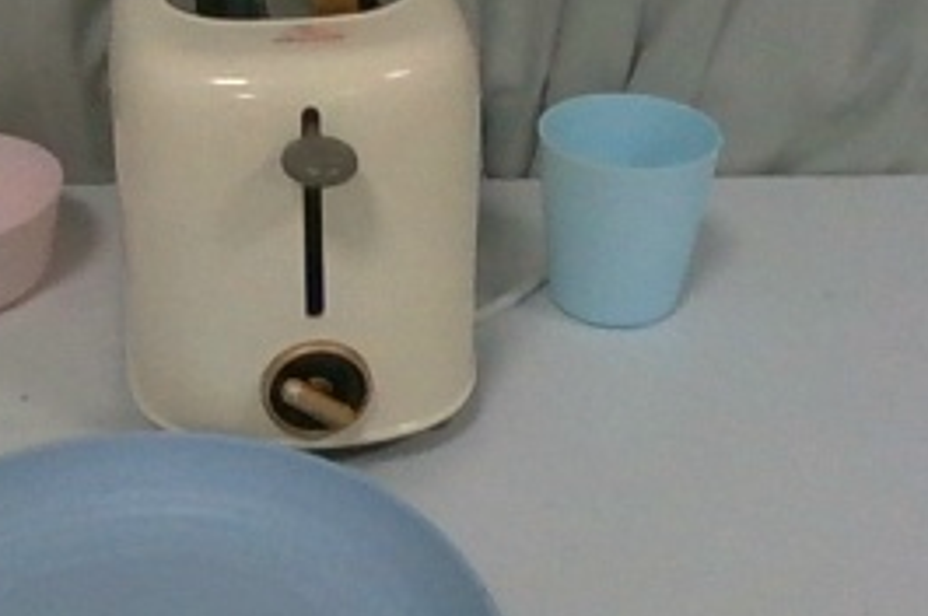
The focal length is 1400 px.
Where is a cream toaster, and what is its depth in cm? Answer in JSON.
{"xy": [295, 145], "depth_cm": 45.5}
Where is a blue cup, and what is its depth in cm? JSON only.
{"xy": [639, 243], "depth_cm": 59.0}
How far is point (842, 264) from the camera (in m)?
0.661
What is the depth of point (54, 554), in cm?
48.4
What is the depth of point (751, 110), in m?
0.707
